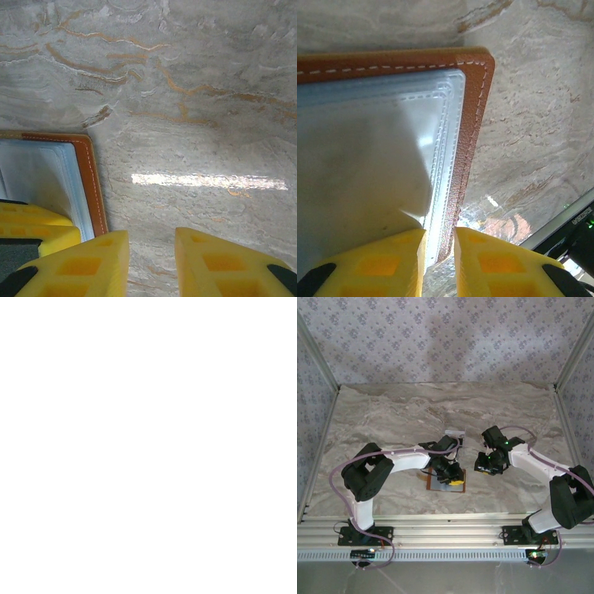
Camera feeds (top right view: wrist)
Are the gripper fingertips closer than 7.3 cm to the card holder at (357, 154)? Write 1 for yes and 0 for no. 1
